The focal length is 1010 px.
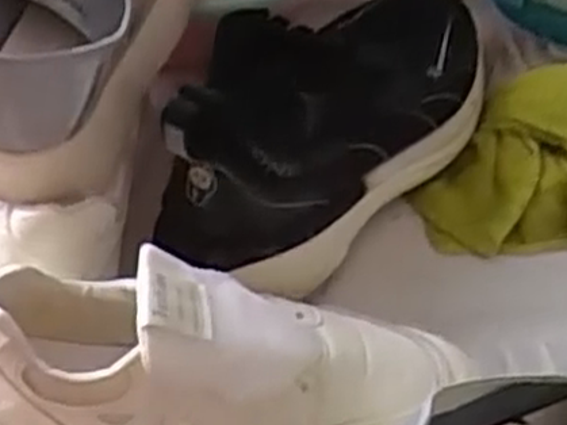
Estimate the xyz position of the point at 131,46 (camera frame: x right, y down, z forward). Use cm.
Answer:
(-8.2, -8.9, 54.7)

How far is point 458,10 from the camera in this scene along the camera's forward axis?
2.404 feet

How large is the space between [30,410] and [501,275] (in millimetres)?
320

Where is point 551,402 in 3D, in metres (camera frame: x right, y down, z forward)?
(0.133, 0.094, 0.502)

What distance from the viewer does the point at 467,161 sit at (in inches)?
27.77

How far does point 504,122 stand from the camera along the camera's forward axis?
70.7cm

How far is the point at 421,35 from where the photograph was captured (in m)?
0.705

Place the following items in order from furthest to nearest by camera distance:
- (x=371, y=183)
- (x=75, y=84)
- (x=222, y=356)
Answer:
(x=371, y=183) > (x=75, y=84) > (x=222, y=356)

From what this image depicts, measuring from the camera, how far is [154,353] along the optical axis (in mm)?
442

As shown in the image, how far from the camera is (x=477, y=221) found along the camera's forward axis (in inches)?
25.81

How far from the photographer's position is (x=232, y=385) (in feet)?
1.481

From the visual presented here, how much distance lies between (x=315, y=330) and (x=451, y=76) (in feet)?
0.855

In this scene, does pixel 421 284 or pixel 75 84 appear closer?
pixel 75 84

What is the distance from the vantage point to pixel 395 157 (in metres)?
0.650

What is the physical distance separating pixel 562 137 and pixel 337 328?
0.866ft

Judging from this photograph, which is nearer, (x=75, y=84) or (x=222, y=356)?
(x=222, y=356)

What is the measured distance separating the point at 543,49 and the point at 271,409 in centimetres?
44.3

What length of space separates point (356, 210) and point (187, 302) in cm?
20.1

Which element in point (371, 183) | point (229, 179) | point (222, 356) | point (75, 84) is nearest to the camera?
point (222, 356)

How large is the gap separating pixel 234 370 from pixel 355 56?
0.948 ft

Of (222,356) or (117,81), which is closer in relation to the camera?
(222,356)

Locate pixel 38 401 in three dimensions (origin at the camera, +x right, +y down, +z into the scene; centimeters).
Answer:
(-11.3, 8.7, 46.0)

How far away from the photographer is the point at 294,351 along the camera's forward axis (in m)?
0.470
